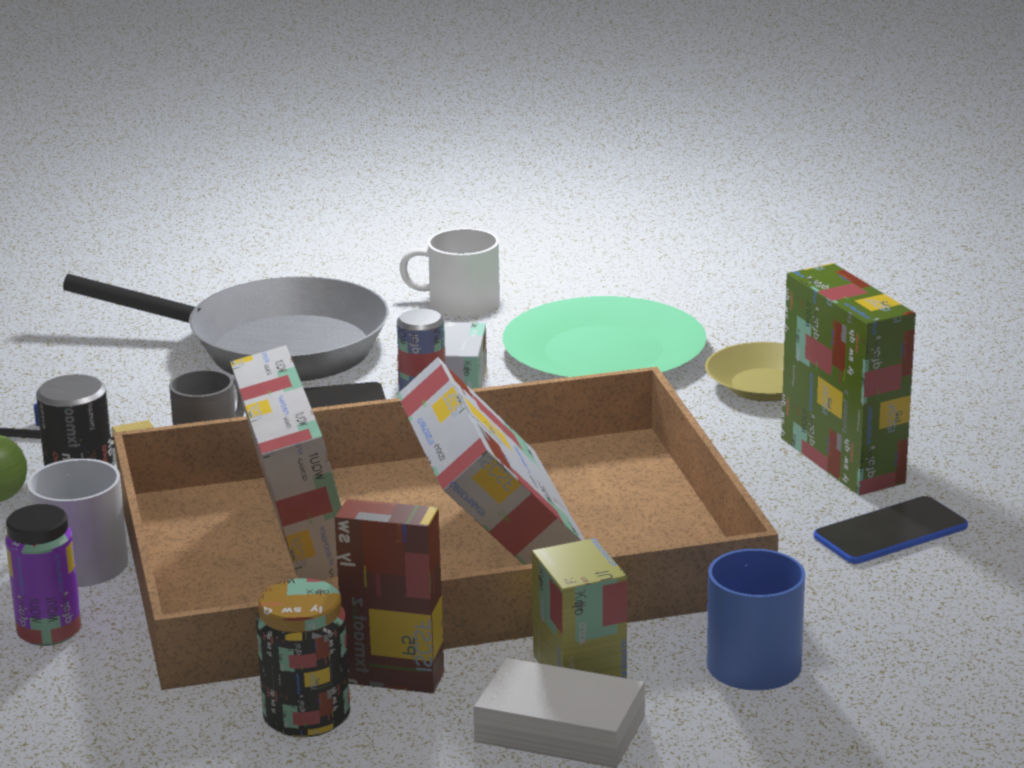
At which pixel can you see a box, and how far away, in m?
(391, 594), 2.182 m

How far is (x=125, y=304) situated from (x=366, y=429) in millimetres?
472

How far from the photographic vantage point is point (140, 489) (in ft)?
8.46

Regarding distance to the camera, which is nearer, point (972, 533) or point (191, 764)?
point (191, 764)

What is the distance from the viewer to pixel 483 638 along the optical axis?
2293 millimetres

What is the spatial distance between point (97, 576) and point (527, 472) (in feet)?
1.45

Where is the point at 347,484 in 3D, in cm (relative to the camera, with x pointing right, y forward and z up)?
(-17.6, 259.0, -10.8)

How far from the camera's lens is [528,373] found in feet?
9.33

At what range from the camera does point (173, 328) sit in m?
2.98

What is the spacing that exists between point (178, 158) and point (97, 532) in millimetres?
1248

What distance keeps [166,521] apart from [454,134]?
4.065ft

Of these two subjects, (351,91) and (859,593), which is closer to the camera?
(859,593)

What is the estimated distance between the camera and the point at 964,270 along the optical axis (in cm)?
310.3

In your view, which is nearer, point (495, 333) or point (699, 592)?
point (699, 592)

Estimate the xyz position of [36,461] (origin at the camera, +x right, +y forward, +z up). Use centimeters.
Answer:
(-52.4, 265.9, -8.5)

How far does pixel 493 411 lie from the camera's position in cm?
254.0

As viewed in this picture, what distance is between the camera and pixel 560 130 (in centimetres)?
362.2

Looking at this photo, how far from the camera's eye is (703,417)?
8.953 ft
